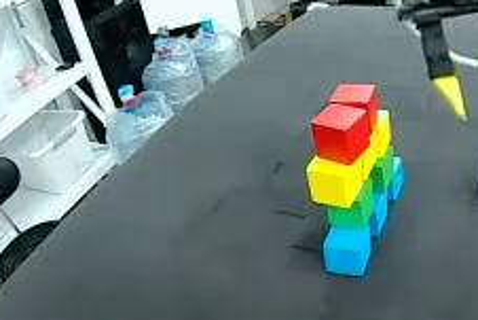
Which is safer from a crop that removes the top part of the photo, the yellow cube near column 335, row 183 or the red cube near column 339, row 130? the yellow cube
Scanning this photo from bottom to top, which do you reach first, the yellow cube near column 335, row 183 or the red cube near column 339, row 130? the yellow cube
